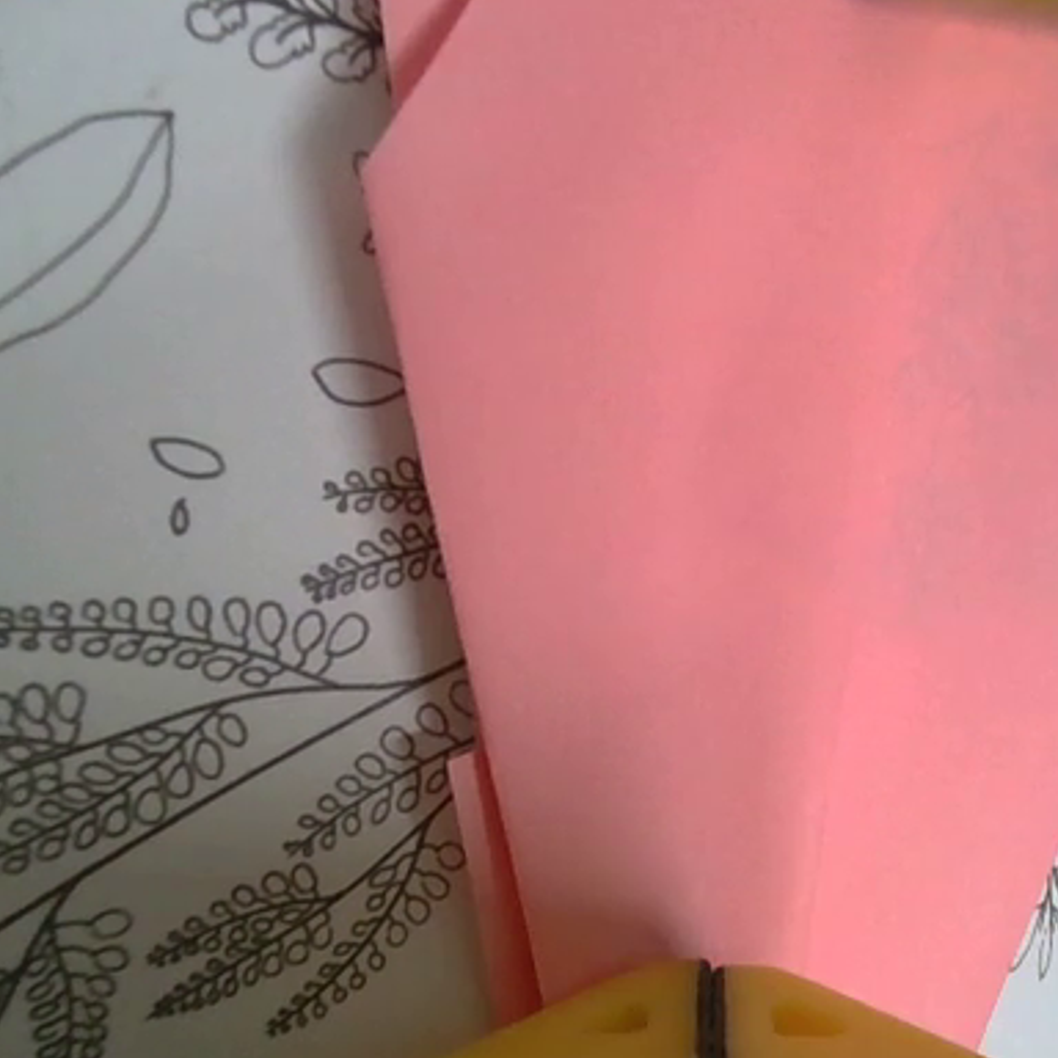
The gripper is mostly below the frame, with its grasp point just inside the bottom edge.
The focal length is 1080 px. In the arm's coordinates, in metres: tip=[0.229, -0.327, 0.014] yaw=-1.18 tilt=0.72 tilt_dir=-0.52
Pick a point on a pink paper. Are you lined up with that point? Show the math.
Pink paper: at (772, 260)
Spot straight below the gripper: (689, 1009)
Offset right in the image ≈ 0.007 m
Offset up in the image ≈ 0.066 m
Image right, in the arm's axes = (cos(yaw), sin(yaw)) = (cos(-1.18), sin(-1.18)) = (0.381, -0.925)
Image up, in the arm's axes = (-sin(yaw), cos(yaw)) = (0.925, 0.381)
Move = offset right × image right + offset up × image up = 0.007 × (0.381, -0.925) + 0.066 × (0.925, 0.381) = (0.064, 0.019) m
Goal = tip + move = (0.229, -0.327) + (0.064, 0.019) = (0.293, -0.308) m
Distance to move = √(0.064² + 0.019²) = 0.067 m
Lined up (within 0.02 m)? 0.067 ≥ 0.02, so no
